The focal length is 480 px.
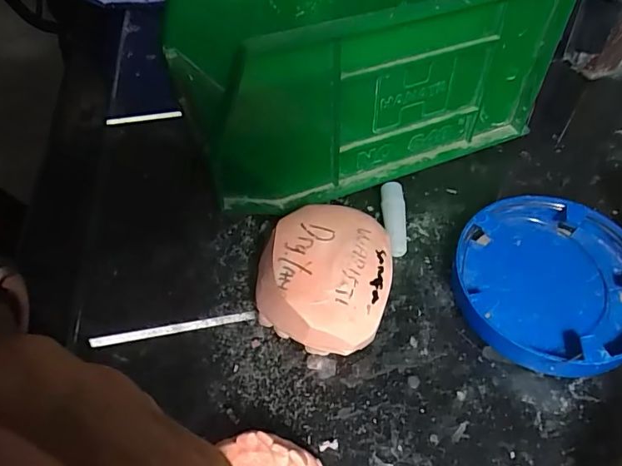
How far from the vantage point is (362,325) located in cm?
16.9

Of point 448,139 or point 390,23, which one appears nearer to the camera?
point 390,23

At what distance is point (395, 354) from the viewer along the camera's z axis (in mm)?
185

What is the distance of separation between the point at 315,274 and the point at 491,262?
0.273 feet

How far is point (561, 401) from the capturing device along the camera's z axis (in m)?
0.168

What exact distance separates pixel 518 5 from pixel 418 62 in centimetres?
4.7

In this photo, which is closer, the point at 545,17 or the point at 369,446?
the point at 369,446

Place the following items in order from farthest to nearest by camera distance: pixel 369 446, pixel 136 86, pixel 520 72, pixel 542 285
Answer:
1. pixel 136 86
2. pixel 520 72
3. pixel 542 285
4. pixel 369 446

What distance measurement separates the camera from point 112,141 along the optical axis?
1.006 feet

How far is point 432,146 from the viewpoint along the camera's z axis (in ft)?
0.792

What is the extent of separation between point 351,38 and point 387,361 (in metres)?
0.122

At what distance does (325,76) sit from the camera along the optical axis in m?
0.179

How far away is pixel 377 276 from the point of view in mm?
179

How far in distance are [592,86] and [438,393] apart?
0.226 meters

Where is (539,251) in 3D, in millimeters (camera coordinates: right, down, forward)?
(103, 8, 207)

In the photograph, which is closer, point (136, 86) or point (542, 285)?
point (542, 285)

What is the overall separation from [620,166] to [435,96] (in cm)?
11.2

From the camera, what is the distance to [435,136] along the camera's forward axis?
23.4cm

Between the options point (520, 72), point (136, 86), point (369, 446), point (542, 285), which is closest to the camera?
point (369, 446)

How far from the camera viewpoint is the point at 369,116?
0.207 meters

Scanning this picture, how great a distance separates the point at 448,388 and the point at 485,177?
11.5 cm

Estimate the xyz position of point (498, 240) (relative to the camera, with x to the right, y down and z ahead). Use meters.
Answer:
(0.085, 0.004, 0.211)

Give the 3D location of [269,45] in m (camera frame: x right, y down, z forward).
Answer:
(-0.014, -0.063, 0.162)
